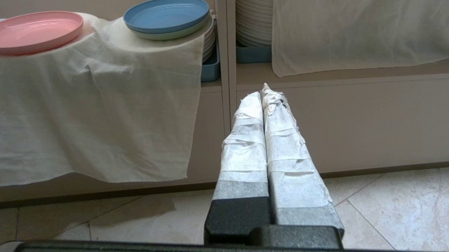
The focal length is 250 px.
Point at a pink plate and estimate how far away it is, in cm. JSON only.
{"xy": [29, 33], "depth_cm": 55.2}
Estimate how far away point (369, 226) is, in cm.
70.0
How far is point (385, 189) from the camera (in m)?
0.788
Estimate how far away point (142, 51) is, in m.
0.500
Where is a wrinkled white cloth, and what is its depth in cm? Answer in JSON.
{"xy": [94, 99], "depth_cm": 51.7}
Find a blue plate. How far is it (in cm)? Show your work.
Location: (165, 15)
Edges: (124, 21), (208, 9)
Size in pixels = sqrt((208 - 124)^2 + (21 - 9)^2) = 85 px
Actual size: about 18.8 cm
Distance from the camera = focal length * actual size / size in pixels = 250 * 18.8 / 85 = 55.3 cm
